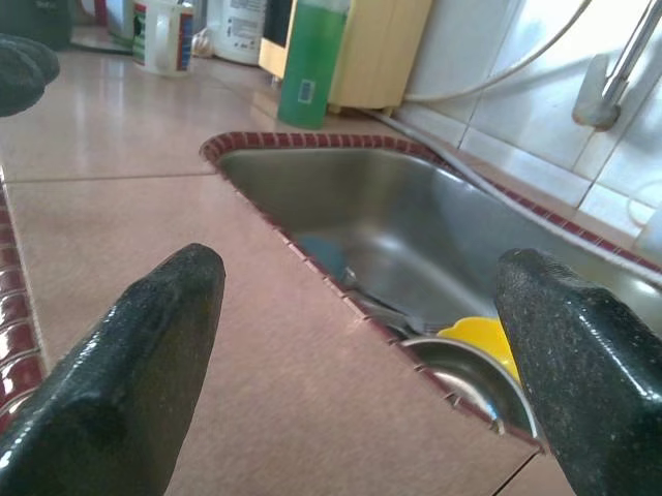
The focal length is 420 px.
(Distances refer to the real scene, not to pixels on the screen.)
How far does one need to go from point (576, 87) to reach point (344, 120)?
0.295m

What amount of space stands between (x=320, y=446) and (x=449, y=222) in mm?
442

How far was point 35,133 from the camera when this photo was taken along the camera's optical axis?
33.6 cm

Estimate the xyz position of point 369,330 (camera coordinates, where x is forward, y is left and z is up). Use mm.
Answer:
(229, -21, -48)

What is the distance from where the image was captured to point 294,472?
0.498 ft

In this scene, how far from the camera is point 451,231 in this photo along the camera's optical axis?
558 mm

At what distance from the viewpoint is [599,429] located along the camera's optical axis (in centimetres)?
6.5

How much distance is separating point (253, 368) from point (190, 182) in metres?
0.190

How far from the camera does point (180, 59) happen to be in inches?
22.55

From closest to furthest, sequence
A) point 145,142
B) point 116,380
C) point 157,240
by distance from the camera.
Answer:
point 116,380, point 157,240, point 145,142

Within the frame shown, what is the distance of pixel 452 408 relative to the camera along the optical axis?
0.641 ft

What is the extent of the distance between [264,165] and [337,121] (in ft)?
0.547

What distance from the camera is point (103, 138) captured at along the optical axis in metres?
0.358

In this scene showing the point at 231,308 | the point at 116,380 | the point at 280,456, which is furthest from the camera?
the point at 231,308

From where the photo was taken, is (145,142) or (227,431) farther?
(145,142)

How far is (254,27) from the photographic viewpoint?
749 millimetres

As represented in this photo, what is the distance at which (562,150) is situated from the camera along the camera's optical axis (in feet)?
1.725

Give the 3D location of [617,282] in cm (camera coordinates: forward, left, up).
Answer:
(41.4, -28.6, -3.9)

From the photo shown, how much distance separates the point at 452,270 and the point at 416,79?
1.046 ft

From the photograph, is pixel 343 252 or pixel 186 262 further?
pixel 343 252

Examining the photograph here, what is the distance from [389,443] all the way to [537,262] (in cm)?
11.5

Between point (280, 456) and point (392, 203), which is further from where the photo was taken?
point (392, 203)

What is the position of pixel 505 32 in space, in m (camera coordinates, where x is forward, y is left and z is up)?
(0.554, -0.233, 0.283)
